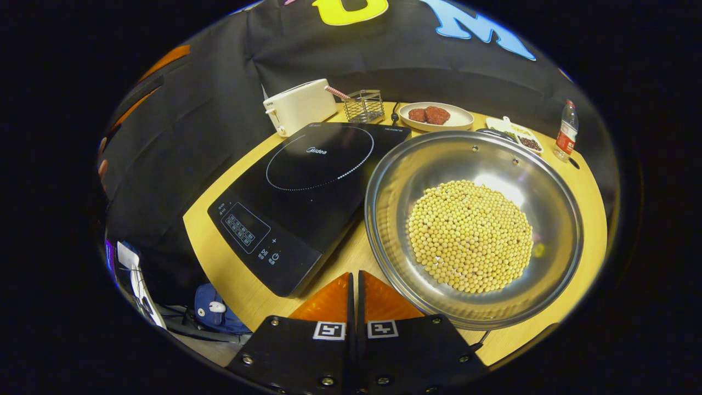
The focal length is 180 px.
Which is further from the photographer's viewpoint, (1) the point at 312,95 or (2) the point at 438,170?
(1) the point at 312,95

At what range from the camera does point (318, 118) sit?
48.5 cm

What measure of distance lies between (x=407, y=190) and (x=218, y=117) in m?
1.00

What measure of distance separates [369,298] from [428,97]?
0.66 meters

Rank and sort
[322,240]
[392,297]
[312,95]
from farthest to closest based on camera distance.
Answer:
1. [312,95]
2. [322,240]
3. [392,297]

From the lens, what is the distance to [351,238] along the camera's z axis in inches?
8.36

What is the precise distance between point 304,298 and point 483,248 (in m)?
0.21

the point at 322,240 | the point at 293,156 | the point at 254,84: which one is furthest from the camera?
the point at 254,84

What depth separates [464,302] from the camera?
11.7 cm

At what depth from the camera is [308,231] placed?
17.5 cm

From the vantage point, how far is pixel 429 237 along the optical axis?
0.18 metres

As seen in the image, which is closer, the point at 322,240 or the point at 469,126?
the point at 322,240

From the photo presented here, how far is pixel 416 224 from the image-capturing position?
19.2 cm

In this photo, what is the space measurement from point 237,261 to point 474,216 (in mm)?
333

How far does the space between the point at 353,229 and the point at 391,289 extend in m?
0.12

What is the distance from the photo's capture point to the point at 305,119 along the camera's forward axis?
44.5cm

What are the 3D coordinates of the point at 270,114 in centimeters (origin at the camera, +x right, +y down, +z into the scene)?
(-23.2, -28.0, 40.3)

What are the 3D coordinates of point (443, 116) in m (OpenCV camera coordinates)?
(0.246, -0.265, 0.383)

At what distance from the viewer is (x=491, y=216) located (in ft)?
0.56

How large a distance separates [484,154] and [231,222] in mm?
376

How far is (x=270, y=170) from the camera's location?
0.876 ft

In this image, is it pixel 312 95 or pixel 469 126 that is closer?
pixel 469 126

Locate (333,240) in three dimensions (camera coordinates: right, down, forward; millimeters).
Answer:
(-19, 42, 165)
